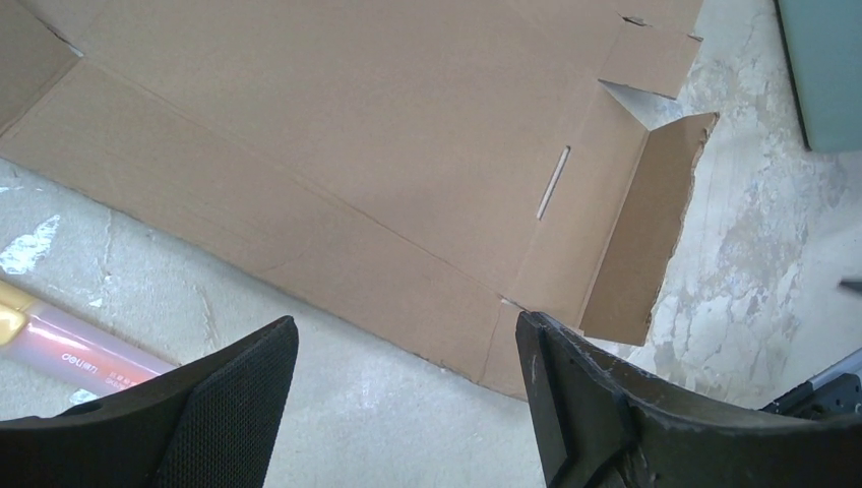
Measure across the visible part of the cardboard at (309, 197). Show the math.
Actual size ≈ 33.7 cm
Opposite edges: (91, 197), (686, 197)
Size in pixels = 686 − 91 = 595 px
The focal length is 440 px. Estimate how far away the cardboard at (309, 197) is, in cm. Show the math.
Depth = focal length × actual size ÷ size in pixels = 440 × 33.7 ÷ 595 = 24.9 cm
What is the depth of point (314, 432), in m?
0.235
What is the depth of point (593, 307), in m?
0.313
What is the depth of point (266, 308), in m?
0.227
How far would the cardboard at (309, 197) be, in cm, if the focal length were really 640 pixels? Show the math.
Depth = focal length × actual size ÷ size in pixels = 640 × 33.7 ÷ 595 = 36.2 cm
